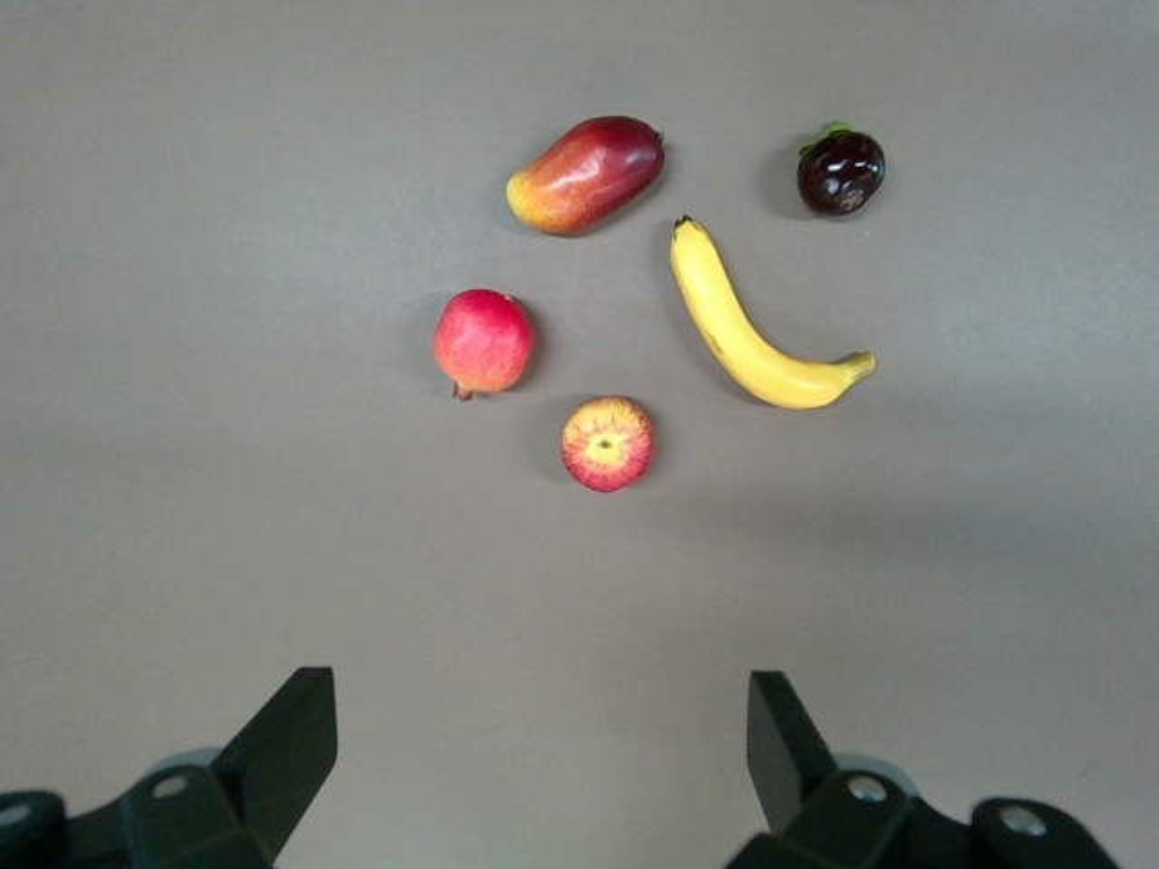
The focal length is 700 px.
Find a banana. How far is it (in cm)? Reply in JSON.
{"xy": [752, 335], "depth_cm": 54.0}
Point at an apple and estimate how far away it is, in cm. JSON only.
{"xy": [605, 444], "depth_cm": 53.0}
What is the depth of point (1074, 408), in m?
0.559
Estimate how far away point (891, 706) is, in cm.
61.5
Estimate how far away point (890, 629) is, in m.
0.603
